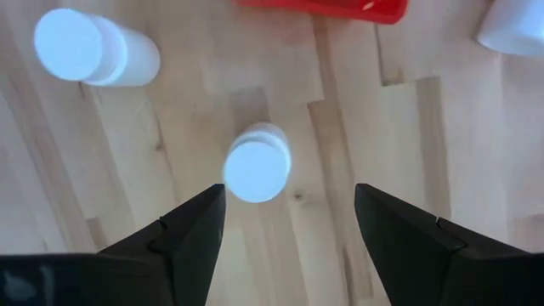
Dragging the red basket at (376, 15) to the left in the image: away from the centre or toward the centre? Toward the centre.
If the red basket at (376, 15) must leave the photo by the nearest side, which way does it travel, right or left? Right.
